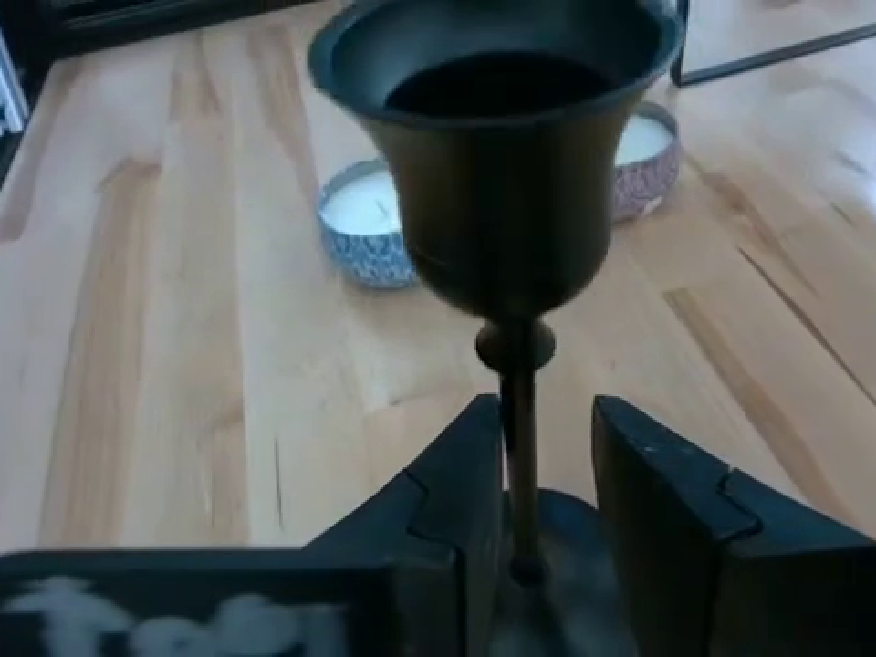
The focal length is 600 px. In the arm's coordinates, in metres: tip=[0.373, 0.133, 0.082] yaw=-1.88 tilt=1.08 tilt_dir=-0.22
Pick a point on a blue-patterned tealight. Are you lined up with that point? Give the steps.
Blue-patterned tealight: at (356, 198)
Where the gripper would land if lowered vertically: (583, 579)
Gap right in the image: about -0.084 m
Gap up in the image: about 0.156 m
Image right, in the arm's axes = (cos(yaw), sin(yaw)) = (cos(-1.88), sin(-1.88)) = (-0.304, -0.953)
Image up, in the arm's axes = (-sin(yaw), cos(yaw)) = (0.953, -0.304)
Move = gap right * image right + gap up * image up = -0.084 * (-0.304, -0.953) + 0.156 * (0.953, -0.304) = (0.174, 0.033) m
Goal = tip + move = (0.373, 0.133) + (0.174, 0.033) = (0.547, 0.166) m
Length of the move = sqrt(0.174^2 + 0.033^2) = 0.177 m
Lined up (within 0.02 m)? 0.177 >= 0.02, so no
